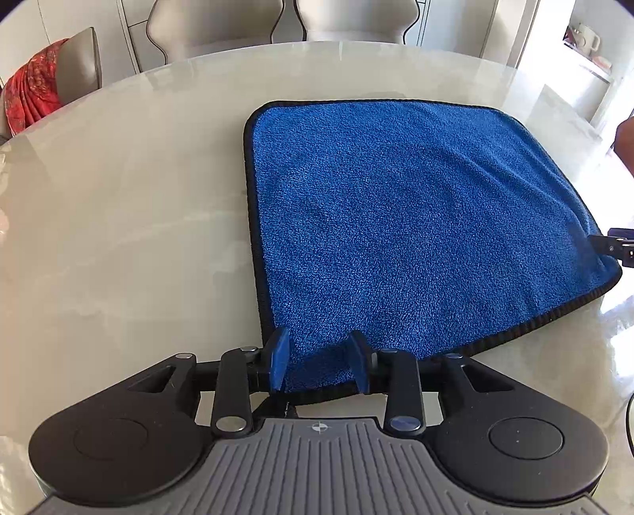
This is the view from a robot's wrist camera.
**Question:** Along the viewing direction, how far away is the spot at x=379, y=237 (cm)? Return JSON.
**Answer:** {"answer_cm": 20.0}

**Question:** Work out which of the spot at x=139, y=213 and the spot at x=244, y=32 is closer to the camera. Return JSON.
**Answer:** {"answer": "spot at x=139, y=213"}

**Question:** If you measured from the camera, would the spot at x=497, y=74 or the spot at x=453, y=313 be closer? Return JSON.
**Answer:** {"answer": "spot at x=453, y=313"}

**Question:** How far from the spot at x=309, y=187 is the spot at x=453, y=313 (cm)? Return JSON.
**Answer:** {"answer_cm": 14.0}

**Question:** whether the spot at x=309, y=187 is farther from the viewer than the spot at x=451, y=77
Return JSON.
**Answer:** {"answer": false}

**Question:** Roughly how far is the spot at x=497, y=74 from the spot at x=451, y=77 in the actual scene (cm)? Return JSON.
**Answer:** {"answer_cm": 18.1}

